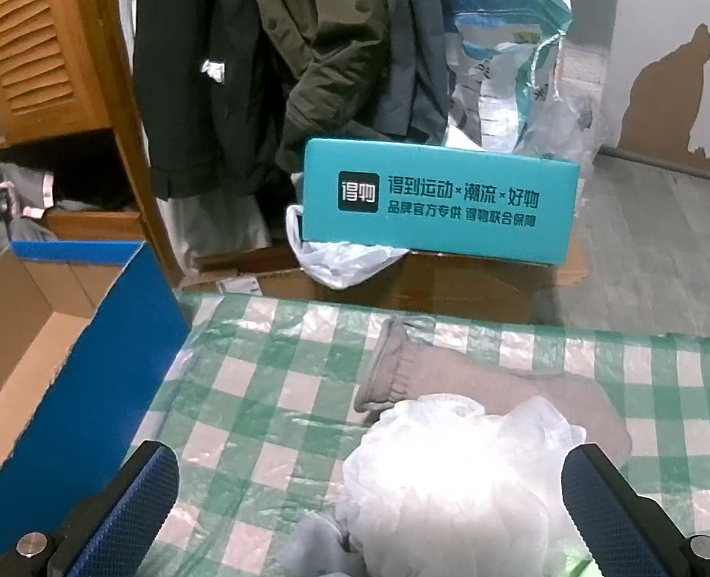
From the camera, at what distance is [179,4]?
522 mm

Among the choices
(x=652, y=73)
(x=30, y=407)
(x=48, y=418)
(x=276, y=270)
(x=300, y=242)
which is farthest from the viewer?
(x=652, y=73)

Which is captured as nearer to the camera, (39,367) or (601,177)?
(39,367)

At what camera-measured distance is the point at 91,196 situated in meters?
1.049

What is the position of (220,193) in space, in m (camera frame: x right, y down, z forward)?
(-0.266, -0.189, 0.872)

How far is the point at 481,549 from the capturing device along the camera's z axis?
187mm

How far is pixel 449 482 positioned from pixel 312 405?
0.181 meters

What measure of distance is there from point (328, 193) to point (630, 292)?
788mm

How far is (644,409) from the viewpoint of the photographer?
13.17 inches

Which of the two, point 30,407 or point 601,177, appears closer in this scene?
point 30,407

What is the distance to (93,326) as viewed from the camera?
293 millimetres

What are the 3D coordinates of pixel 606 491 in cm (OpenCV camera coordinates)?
(5.1, 4.1, 7.7)

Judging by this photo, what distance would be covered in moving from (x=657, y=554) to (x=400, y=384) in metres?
0.247

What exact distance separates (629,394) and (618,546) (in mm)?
340

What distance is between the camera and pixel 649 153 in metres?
1.386

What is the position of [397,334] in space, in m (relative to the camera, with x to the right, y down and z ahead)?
(0.029, 0.032, 0.318)

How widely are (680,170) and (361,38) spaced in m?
1.514

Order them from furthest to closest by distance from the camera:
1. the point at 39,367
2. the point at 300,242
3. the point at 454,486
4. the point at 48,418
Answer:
1. the point at 300,242
2. the point at 39,367
3. the point at 48,418
4. the point at 454,486

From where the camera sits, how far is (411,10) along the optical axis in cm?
48.2

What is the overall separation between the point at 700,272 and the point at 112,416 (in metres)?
1.313

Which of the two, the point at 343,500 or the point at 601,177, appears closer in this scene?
the point at 343,500

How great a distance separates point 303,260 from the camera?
605mm

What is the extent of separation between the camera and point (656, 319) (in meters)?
0.876
